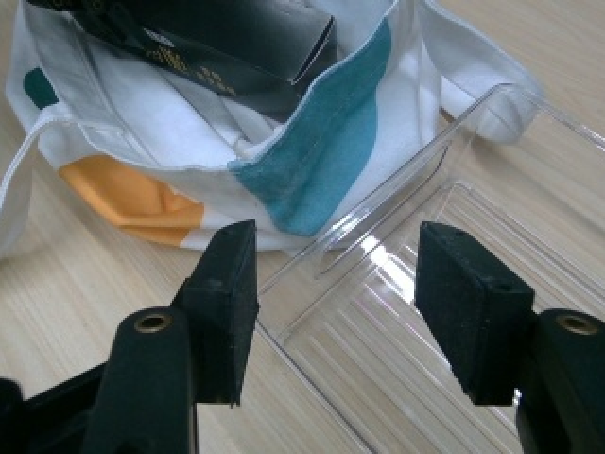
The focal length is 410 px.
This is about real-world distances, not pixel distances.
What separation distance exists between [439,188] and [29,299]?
24.4cm

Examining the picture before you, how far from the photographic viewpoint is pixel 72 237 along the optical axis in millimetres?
242

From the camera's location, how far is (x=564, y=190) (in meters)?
0.25

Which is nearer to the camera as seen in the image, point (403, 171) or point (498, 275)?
point (498, 275)

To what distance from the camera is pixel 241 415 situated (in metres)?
0.20

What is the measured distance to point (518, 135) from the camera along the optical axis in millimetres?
212

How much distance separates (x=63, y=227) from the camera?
245mm

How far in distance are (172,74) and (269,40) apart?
0.09m

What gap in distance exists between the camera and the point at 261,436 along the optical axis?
0.632 feet

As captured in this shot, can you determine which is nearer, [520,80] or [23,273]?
[520,80]

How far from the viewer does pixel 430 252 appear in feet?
0.31

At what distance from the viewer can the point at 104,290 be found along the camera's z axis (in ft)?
0.74

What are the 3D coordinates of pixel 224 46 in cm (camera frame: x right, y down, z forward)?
(-4.4, -10.1, 22.8)

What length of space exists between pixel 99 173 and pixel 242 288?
188 millimetres

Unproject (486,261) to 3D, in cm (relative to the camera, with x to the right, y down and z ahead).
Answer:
(3.6, 0.7, 8.0)

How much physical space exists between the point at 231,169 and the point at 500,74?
0.436 feet

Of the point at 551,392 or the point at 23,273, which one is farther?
the point at 23,273
